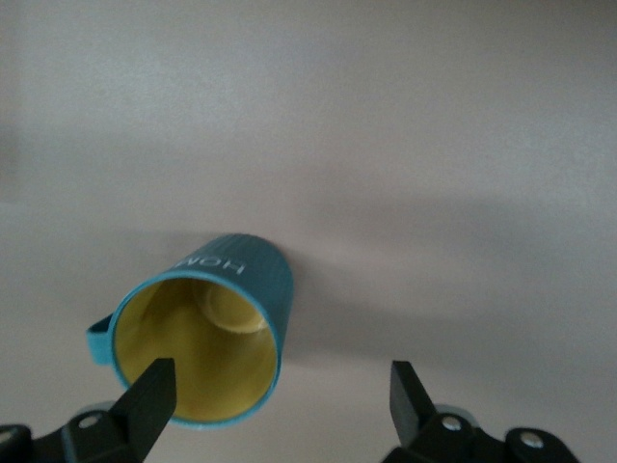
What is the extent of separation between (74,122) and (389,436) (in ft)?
1.055

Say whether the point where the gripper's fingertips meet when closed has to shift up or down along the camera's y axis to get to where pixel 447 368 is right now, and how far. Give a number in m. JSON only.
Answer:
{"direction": "down", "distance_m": 0.039}

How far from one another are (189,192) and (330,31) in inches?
5.45

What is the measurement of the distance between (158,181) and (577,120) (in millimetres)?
275

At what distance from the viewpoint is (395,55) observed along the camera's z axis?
0.754 ft

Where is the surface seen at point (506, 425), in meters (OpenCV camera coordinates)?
(0.147, 0.144, 0.277)

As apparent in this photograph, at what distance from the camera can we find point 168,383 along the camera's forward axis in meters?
0.143

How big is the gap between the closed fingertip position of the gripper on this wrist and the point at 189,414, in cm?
6.1

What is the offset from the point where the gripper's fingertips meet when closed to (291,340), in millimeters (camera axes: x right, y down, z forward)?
(-3, 19, 110)

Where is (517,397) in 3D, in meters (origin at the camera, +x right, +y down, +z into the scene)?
(0.151, 0.121, 0.271)

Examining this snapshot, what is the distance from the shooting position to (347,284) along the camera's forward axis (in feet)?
0.859

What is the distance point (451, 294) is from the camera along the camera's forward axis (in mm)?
259

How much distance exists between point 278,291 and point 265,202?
2.80 inches

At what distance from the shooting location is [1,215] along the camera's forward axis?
26.8 cm

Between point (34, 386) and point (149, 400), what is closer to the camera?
point (149, 400)

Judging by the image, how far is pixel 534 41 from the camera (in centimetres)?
22.4

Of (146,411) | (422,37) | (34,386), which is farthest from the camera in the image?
(34,386)

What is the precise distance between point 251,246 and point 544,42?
0.714 ft

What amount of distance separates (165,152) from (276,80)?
8.9cm

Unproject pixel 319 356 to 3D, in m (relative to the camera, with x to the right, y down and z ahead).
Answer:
(0.006, 0.091, 0.275)

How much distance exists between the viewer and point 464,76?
9.05 inches

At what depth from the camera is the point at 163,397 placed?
139mm

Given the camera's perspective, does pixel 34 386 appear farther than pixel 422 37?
Yes

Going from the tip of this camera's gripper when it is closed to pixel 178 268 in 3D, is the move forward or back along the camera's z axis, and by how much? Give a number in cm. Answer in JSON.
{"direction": "forward", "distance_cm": 2.3}

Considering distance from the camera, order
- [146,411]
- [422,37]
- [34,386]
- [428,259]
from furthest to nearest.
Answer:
1. [34,386]
2. [428,259]
3. [422,37]
4. [146,411]

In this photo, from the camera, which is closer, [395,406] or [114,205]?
[395,406]

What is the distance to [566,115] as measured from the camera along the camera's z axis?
0.231 m
